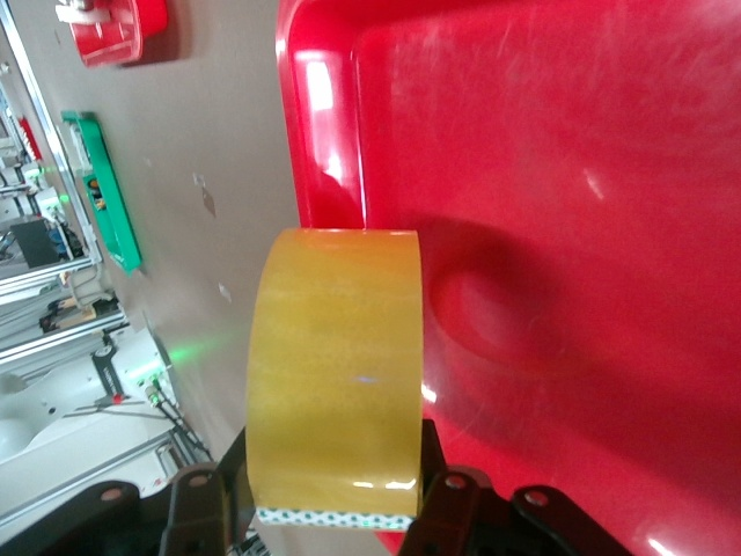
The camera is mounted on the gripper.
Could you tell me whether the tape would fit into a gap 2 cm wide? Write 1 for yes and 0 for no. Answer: 0
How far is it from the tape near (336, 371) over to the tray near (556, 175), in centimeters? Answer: 9.8 cm
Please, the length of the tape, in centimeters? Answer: 9.0 cm
